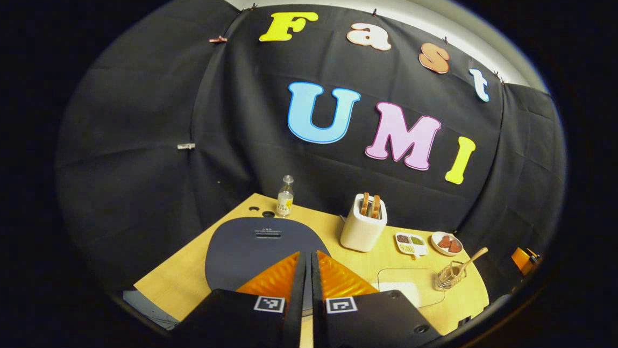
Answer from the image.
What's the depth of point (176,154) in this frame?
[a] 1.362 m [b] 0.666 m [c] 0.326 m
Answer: [b]
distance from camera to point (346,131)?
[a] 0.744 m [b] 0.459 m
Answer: [a]
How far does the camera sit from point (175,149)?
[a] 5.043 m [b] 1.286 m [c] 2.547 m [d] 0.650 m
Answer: [d]
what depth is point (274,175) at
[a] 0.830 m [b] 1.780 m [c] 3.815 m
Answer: [a]
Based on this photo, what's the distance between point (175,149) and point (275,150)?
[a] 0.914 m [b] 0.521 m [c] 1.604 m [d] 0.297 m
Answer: [b]
